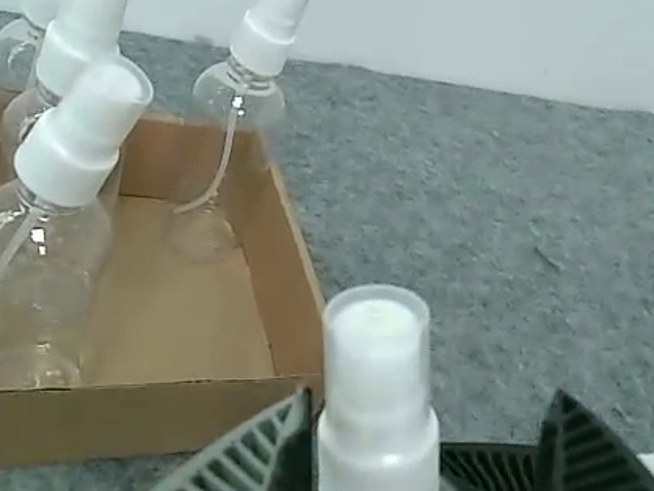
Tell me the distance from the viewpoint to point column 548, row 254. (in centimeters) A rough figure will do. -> Roughly 49 cm.
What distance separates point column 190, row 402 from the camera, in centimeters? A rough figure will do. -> Roughly 29 cm.
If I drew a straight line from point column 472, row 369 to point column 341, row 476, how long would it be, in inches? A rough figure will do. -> Roughly 11 in.
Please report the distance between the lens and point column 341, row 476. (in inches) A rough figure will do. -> Roughly 5 in.
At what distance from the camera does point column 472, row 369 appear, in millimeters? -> Roughly 393 mm.
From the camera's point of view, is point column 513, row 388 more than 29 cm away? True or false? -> True.
